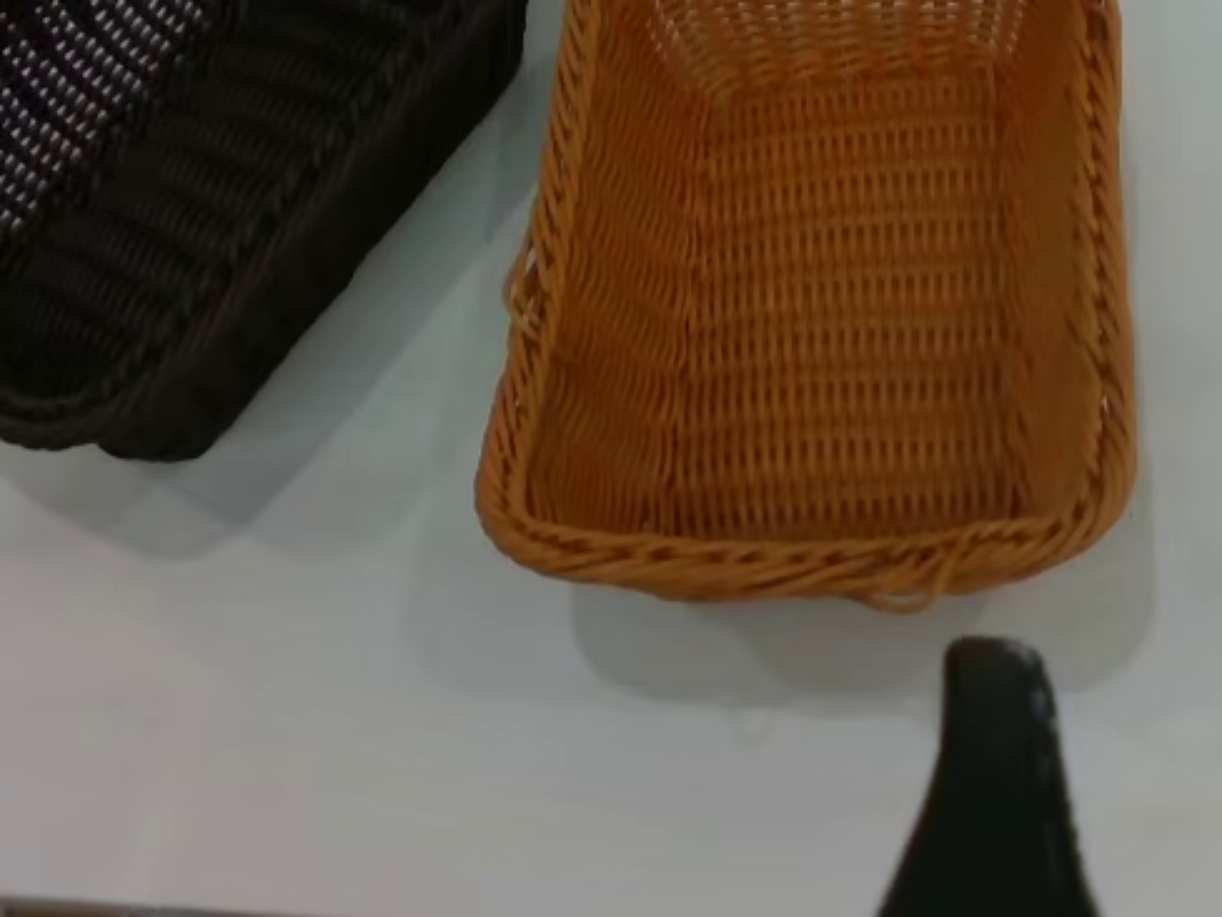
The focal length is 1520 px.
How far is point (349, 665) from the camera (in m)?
0.525
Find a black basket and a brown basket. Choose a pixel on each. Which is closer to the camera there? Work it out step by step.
Black basket: pixel (264, 16), depth ≈ 69.3 cm
Brown basket: pixel (820, 364), depth ≈ 54.6 cm
Comparison: 54.6 < 69.3
Answer: brown basket
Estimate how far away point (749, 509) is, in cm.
52.2
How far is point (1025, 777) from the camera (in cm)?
10.1
